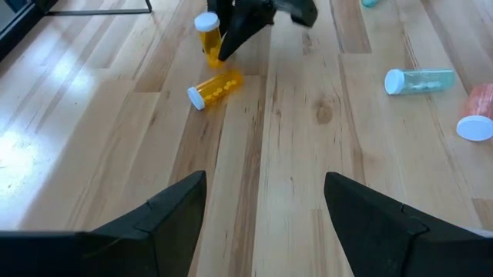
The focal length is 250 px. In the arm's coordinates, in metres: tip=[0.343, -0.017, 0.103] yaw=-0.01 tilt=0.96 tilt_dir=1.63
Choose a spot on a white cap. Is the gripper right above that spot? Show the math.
White cap: at (474, 125)
Spot straight below the gripper: (274, 245)
Offset right in the image: about 0.193 m
Offset up in the image: about 0.098 m
Image right, in the arm's axes = (cos(yaw), sin(yaw)) = (cos(-0.01), sin(-0.01)) = (1.000, -0.010)
Image up, in the arm's axes = (-sin(yaw), cos(yaw)) = (0.010, 1.000)
Move = offset right * image right + offset up * image up = 0.193 * (1.000, -0.010) + 0.098 * (0.010, 1.000) = (0.194, 0.096) m
New position = tip + move = (0.343, -0.017) + (0.194, 0.096) = (0.537, 0.079) m
Distance to move = sqrt(0.194^2 + 0.096^2) = 0.216 m
Lined up (within 0.02 m)? 0.216 >= 0.02, so no
